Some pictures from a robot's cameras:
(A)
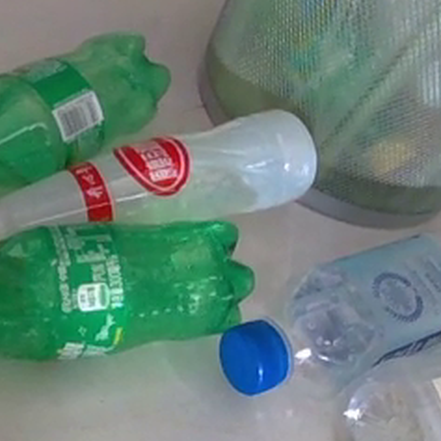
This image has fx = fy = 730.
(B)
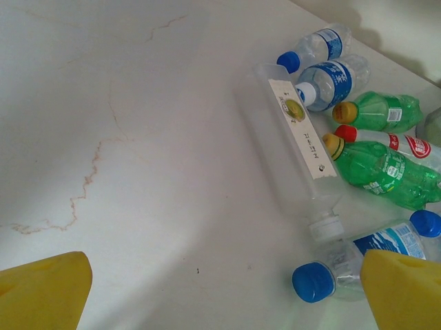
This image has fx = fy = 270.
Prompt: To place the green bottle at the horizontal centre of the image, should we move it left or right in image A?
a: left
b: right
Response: b

